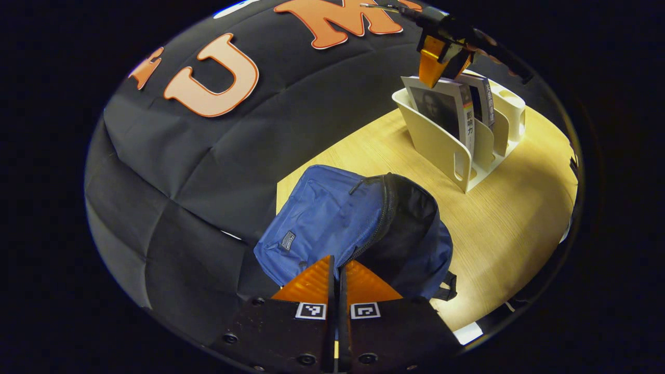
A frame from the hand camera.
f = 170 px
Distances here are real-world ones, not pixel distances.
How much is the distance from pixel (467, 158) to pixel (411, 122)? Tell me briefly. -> The straight-line distance between pixel (467, 158) and pixel (411, 122) is 18.0 centimetres.
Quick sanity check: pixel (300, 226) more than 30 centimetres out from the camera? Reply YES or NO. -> YES
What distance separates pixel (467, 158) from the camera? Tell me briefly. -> The range from the camera to pixel (467, 158) is 21.4 centimetres.
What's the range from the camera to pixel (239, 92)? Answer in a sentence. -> The estimated depth of pixel (239, 92) from the camera is 37.4 centimetres.
